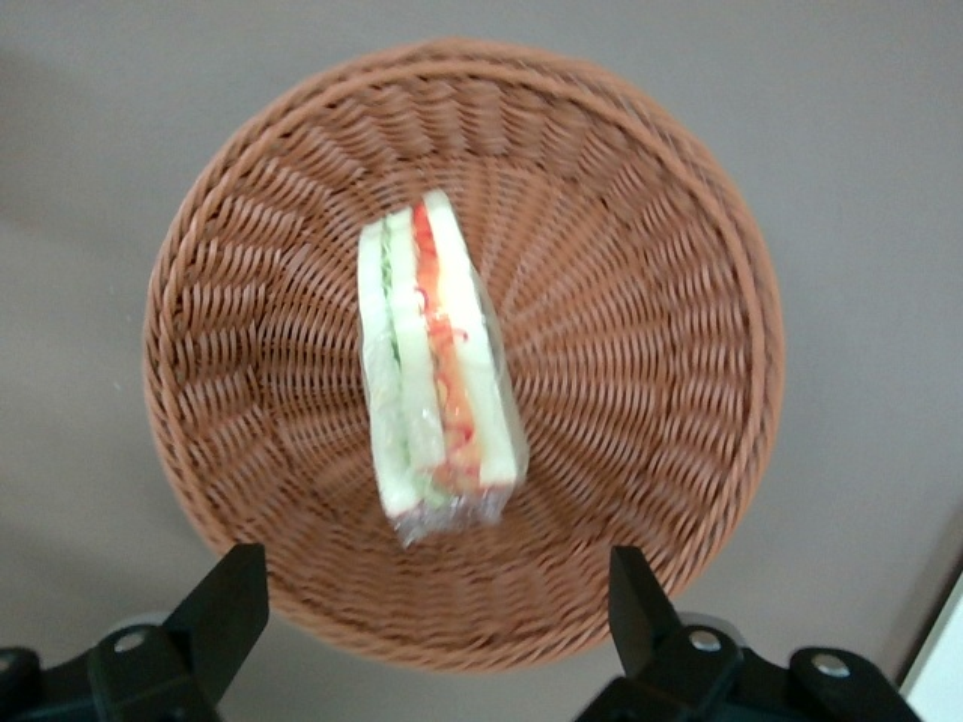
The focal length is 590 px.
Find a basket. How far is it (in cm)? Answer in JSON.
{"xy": [706, 301], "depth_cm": 27.8}
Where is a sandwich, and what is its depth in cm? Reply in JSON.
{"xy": [434, 378], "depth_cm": 21.3}
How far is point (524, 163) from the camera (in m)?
0.288
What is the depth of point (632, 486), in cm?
31.4
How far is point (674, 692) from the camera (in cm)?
8.8
